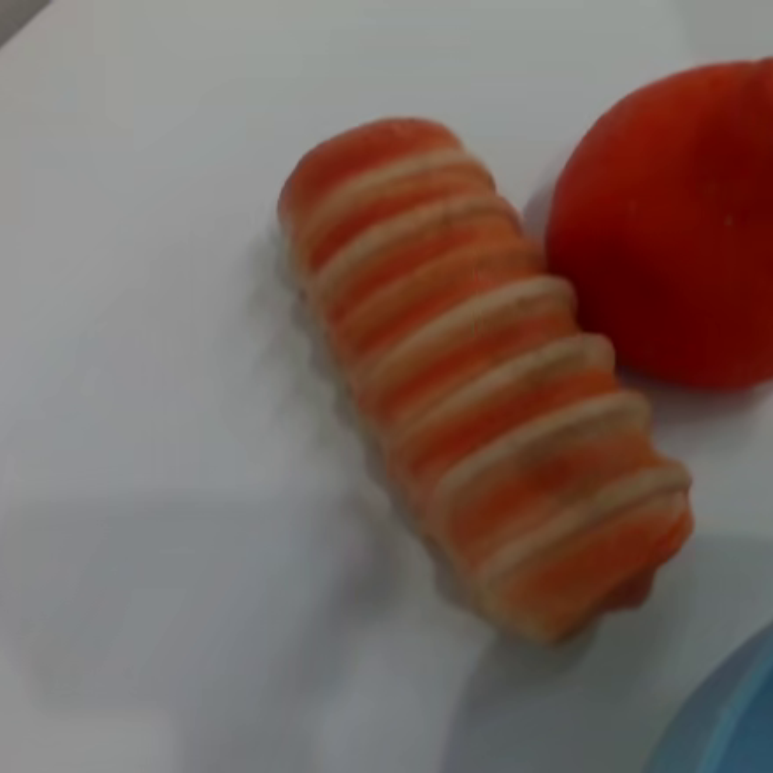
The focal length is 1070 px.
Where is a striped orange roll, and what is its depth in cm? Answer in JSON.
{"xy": [484, 450], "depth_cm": 24.3}
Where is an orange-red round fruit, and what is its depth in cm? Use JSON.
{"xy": [701, 222], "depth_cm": 25.1}
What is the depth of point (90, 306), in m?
0.301
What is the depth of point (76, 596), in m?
0.266
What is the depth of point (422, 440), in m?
0.251
